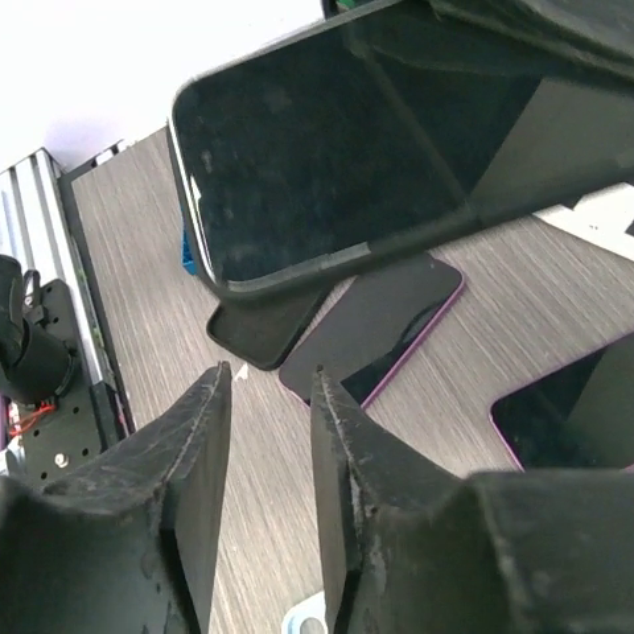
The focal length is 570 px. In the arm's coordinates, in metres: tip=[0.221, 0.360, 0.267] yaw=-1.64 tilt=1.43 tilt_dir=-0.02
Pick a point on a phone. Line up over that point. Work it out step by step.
Phone: at (317, 172)
Spot straight below the gripper: (404, 541)
Gap right in the picture ≈ 0.022 m, after correcting for the viewing angle (in raw pixels, the point is left of the landing spot)
Gap up in the picture ≈ 0.045 m
Picture right, in the arm's axes = (cos(yaw), sin(yaw)) = (cos(-1.64), sin(-1.64)) = (-0.069, -0.998)
Picture up, in the arm's axes = (-sin(yaw), cos(yaw)) = (0.998, -0.069)
Move = gap right * picture right + gap up * picture up = 0.022 * (-0.069, -0.998) + 0.045 * (0.998, -0.069) = (0.043, -0.025) m
New position = tip + move = (0.221, 0.360) + (0.043, -0.025) = (0.264, 0.335) m
Distance to move = sqrt(0.043^2 + (-0.025)^2) = 0.050 m
Already lined up (within 0.02 m)? 0.050 >= 0.02, so no
